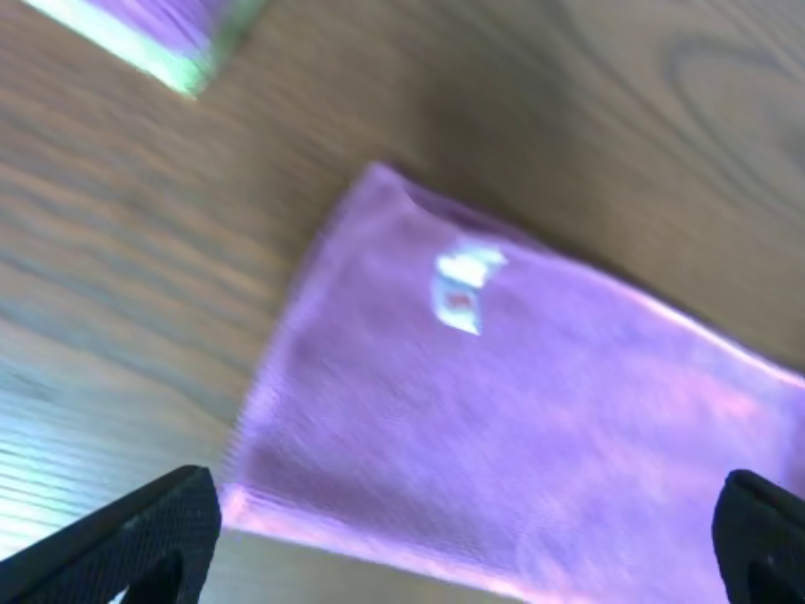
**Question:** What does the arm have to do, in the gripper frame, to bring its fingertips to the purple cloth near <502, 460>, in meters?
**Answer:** It's 0.02 metres to the right, 0.10 metres down and 0.12 metres forward in the gripper's frame.

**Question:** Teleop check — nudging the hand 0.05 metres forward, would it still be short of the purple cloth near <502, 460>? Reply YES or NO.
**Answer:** YES

